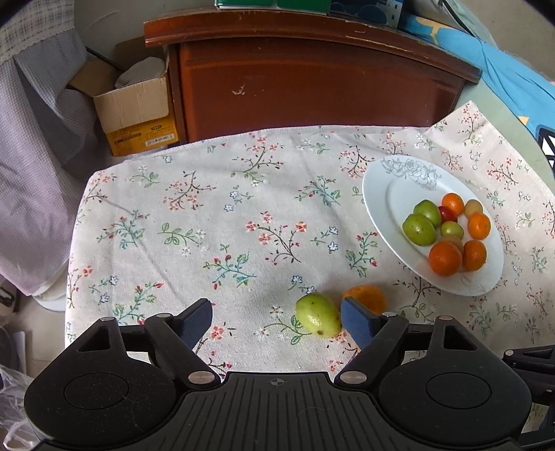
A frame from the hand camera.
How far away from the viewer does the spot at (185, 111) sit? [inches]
10.2 inches
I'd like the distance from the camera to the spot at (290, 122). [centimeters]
30.8 centimeters
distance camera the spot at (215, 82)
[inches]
9.3 inches
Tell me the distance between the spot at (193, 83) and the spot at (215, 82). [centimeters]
2.4 centimeters
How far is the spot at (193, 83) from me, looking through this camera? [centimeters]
22.8 centimeters
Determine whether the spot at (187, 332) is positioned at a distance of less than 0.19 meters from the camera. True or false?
True
